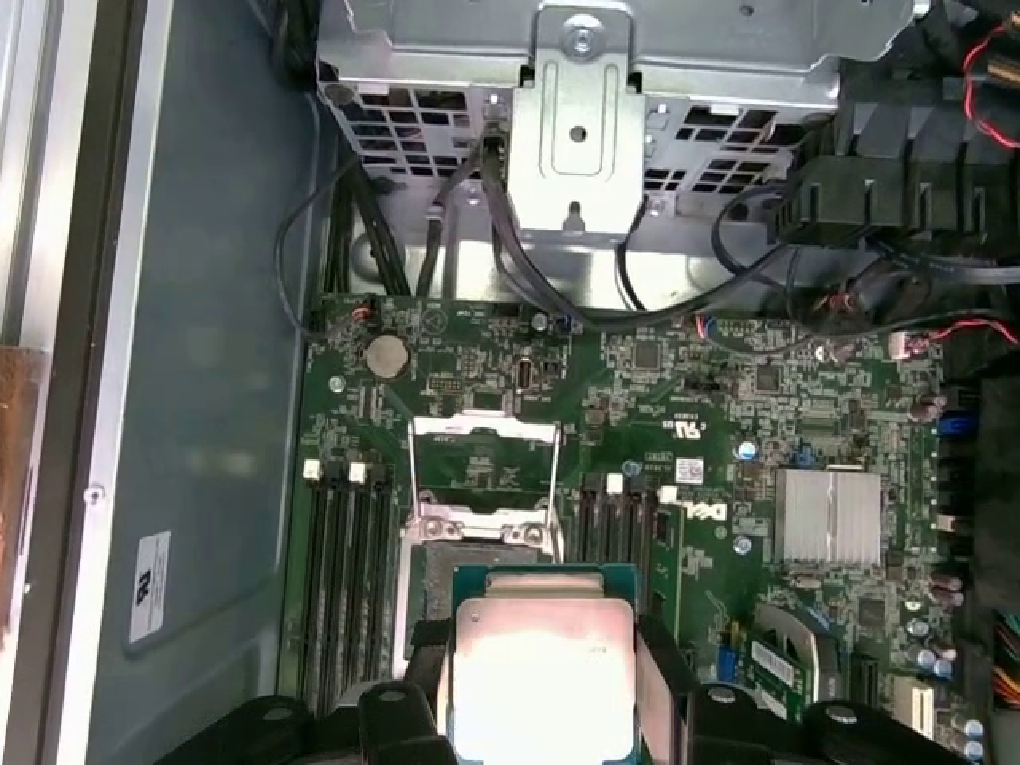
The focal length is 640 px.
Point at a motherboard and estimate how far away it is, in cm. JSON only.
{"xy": [472, 431], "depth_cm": 29.9}
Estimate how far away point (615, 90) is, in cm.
22.7
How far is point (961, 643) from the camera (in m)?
0.281
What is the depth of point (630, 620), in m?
0.150
